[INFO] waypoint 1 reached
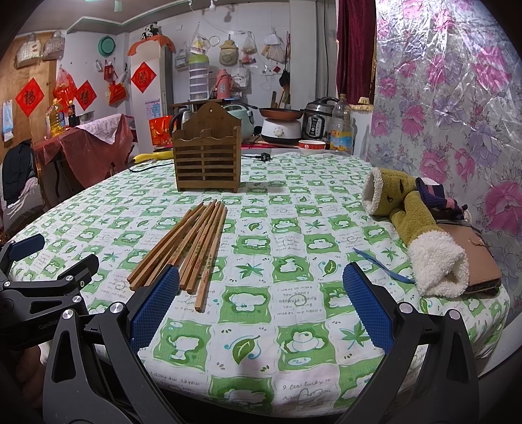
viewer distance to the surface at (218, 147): 39.4 cm
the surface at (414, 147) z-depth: 46.6 cm
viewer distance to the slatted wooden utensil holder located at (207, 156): 40.2 cm
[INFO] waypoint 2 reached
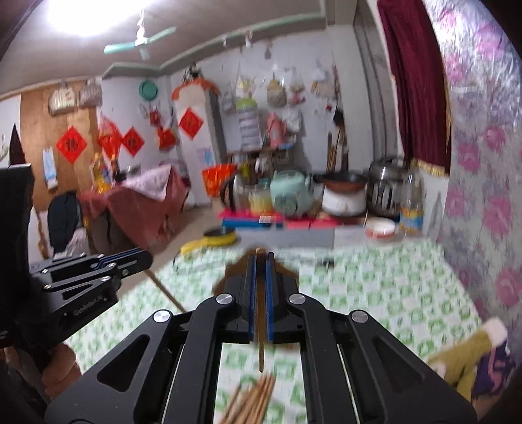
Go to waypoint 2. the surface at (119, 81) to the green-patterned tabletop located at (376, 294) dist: 330.9 cm
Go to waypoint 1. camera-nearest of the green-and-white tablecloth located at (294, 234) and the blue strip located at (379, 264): the blue strip
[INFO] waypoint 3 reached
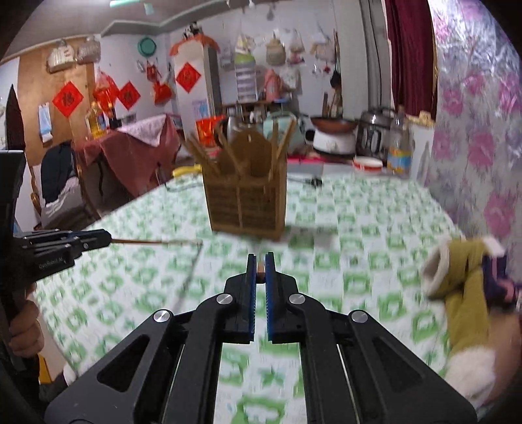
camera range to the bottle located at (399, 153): 62.1 cm
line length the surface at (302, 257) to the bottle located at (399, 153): 62.7 cm
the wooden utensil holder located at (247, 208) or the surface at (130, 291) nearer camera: the surface at (130, 291)
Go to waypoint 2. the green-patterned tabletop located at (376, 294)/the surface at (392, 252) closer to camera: the green-patterned tabletop located at (376, 294)
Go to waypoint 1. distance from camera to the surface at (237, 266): 21.6 cm
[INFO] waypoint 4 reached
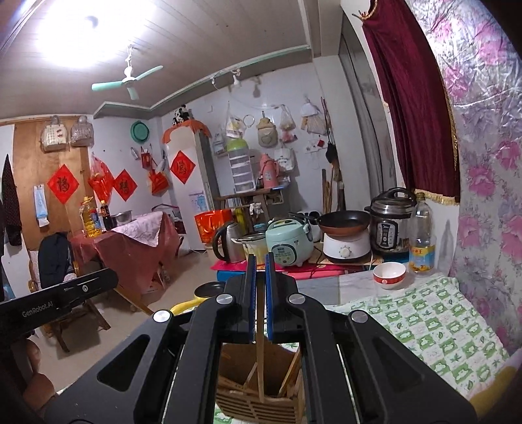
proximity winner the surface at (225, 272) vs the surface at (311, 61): the surface at (225, 272)
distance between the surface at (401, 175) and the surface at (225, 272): 116.4 cm
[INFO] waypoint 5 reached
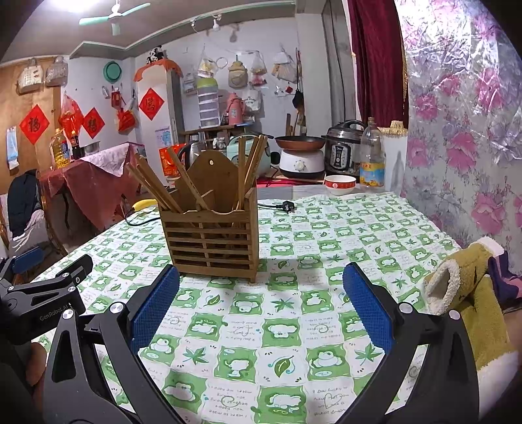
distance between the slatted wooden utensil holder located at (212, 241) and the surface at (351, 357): 23.9 cm
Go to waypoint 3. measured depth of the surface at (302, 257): 32.0 cm
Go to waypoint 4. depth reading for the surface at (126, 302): 151.6 cm
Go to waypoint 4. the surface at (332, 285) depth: 68.2 cm
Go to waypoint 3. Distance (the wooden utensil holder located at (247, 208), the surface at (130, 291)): 24.8 cm
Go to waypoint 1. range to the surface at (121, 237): 25.2 cm
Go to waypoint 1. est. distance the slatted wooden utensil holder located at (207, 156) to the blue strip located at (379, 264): 36.8 cm
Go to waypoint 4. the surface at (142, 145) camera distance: 258.6 cm
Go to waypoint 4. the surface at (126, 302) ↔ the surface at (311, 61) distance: 341.5 cm
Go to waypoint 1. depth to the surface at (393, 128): 57.4 cm
